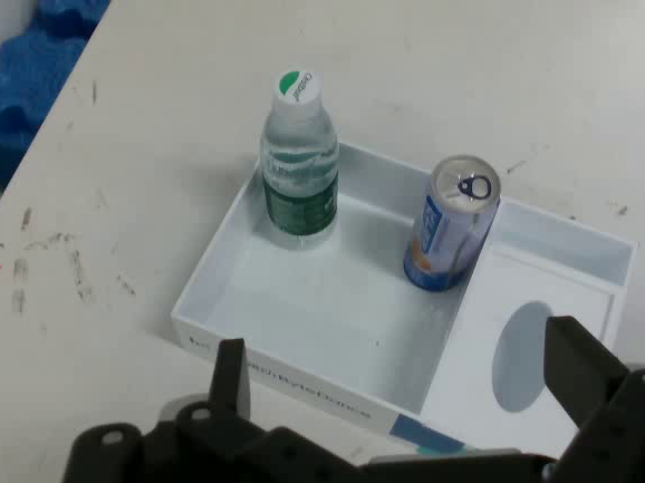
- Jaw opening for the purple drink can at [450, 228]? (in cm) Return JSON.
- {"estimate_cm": 5.2}
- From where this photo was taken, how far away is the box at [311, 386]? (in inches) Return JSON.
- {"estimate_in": 19.7}
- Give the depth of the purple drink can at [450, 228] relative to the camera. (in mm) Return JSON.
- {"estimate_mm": 480}
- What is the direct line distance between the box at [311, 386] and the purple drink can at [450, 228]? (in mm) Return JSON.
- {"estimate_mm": 153}
